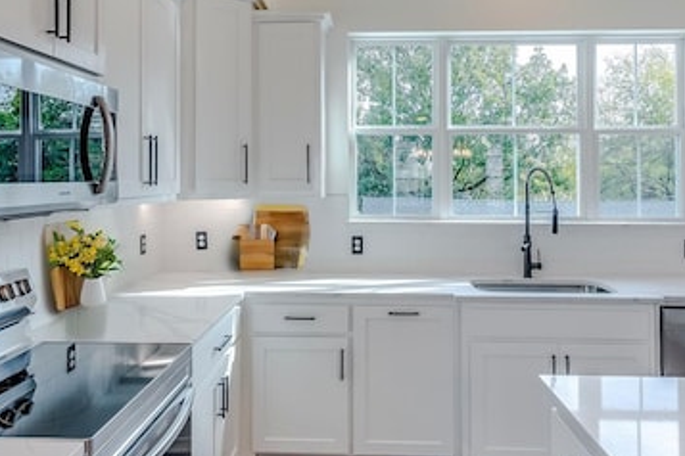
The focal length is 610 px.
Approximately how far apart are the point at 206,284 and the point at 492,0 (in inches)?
88.5

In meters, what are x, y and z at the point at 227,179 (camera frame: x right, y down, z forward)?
(-0.60, -0.26, 3.16)

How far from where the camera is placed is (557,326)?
9.59ft

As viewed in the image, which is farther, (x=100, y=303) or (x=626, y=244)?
(x=626, y=244)

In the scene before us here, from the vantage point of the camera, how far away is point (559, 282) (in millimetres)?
3344

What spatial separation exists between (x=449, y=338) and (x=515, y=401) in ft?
1.37

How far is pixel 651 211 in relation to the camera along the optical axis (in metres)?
3.54

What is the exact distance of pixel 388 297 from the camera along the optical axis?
2.97 m

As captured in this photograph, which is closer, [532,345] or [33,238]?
[33,238]

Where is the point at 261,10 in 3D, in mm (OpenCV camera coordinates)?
(-450, -1217, 3286)

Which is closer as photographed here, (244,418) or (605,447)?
(605,447)

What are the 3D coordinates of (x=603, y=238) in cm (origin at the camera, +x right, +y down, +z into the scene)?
(148, 5, 348)

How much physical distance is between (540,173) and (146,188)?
2.23 m

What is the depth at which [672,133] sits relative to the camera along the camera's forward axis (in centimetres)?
350

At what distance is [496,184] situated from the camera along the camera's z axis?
3.58 metres

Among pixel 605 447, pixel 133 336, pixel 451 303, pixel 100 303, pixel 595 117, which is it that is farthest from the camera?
pixel 595 117

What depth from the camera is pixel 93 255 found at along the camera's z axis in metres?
2.38

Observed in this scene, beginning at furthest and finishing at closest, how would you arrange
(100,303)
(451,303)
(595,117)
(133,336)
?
(595,117) → (451,303) → (100,303) → (133,336)

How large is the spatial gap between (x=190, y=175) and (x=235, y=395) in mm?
1077

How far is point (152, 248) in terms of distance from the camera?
3.39m

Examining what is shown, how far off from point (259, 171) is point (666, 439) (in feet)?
7.76

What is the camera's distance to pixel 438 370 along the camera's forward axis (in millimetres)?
2996

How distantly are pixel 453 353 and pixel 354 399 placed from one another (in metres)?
0.53
